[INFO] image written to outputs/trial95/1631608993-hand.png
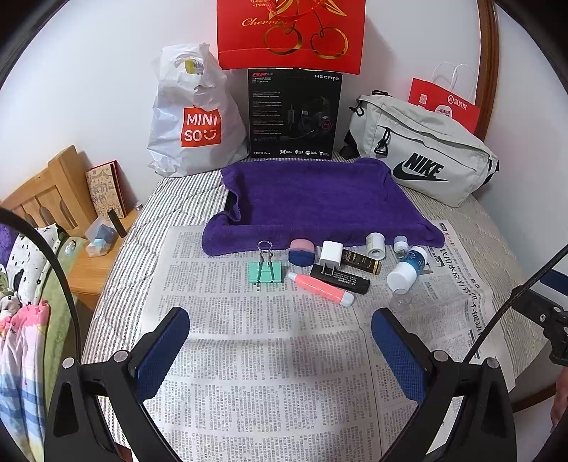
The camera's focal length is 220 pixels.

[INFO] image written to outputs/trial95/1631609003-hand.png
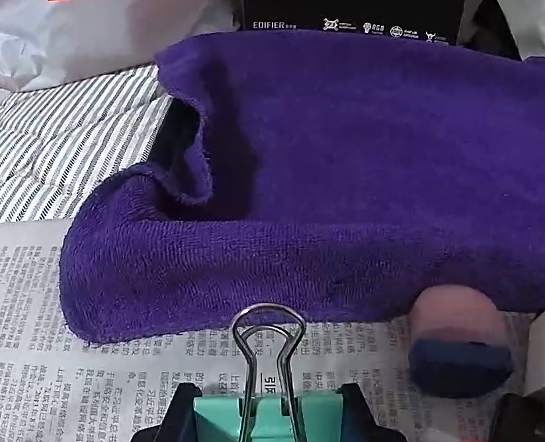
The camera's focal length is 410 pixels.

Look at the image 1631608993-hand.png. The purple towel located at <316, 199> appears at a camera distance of 39.8 centimetres.
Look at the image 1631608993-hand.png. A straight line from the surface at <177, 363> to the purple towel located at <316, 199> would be 34.6 centimetres long.
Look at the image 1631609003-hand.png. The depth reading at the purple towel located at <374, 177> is 19.6 centimetres.
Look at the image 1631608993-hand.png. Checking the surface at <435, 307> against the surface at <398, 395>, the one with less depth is the surface at <398, 395>.
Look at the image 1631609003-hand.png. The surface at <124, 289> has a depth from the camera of 12.6 centimetres.
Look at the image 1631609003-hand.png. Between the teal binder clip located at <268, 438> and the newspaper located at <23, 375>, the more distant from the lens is the newspaper.
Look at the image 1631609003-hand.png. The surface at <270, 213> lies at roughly 17.7 centimetres from the camera.
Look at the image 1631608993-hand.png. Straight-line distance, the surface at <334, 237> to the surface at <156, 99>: 45.0 centimetres.
